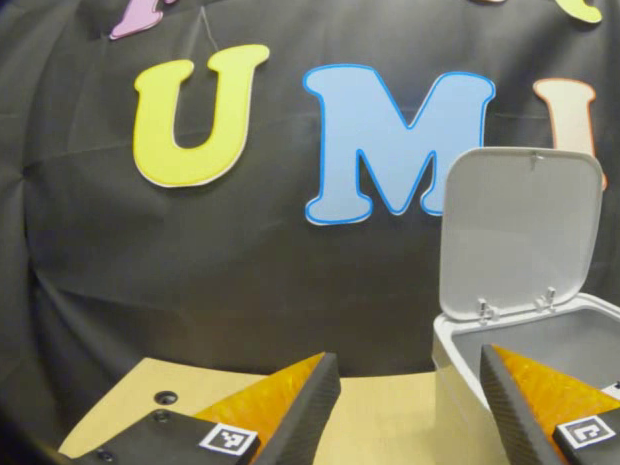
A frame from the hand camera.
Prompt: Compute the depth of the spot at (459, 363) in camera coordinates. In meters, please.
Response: 0.249 m

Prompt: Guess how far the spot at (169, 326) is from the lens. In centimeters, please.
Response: 70.3 cm

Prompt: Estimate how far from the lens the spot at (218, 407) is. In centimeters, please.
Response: 9.9 cm

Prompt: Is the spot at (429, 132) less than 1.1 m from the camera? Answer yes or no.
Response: Yes

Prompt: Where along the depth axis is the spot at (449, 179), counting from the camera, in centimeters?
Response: 30.6 cm

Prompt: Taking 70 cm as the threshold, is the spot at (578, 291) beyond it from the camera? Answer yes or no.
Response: No

